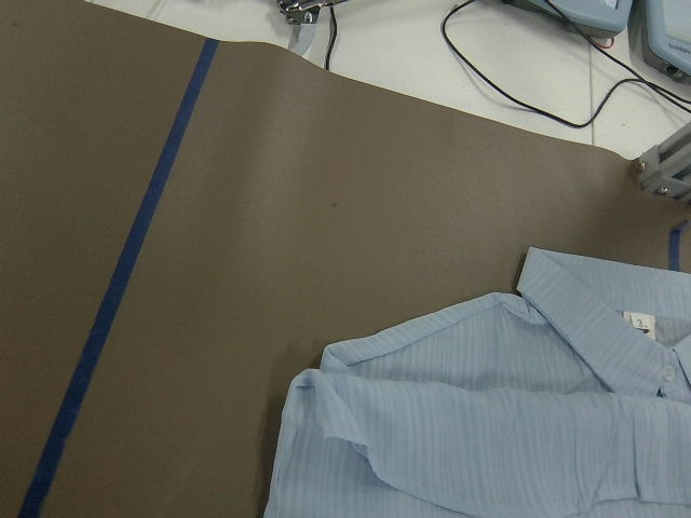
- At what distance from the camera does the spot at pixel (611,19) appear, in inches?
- About 24.7 in.
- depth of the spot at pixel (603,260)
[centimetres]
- About 38.8 cm.
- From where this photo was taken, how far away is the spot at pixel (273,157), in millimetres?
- About 364 mm.
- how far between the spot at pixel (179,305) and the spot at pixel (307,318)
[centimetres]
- About 7.9 cm.
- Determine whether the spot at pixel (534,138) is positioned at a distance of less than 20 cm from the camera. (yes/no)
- No.
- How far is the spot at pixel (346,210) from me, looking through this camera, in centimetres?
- About 36.0 cm.
